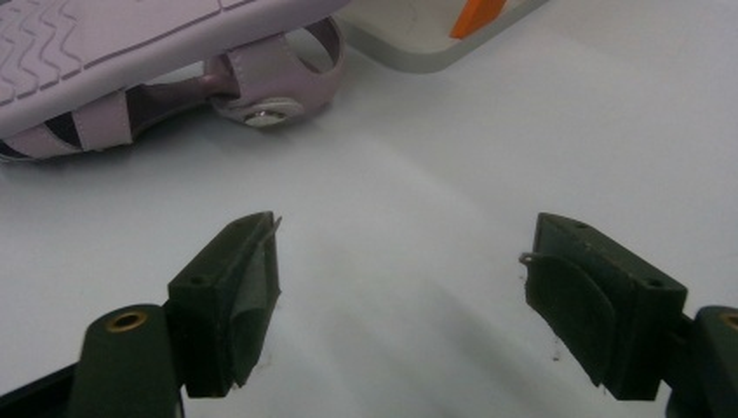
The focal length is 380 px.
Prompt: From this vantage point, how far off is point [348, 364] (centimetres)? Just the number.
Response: 12.0

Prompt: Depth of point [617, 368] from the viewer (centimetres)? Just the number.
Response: 6.9

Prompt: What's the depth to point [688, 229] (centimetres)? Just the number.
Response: 15.7

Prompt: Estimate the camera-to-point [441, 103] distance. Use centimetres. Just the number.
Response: 19.5

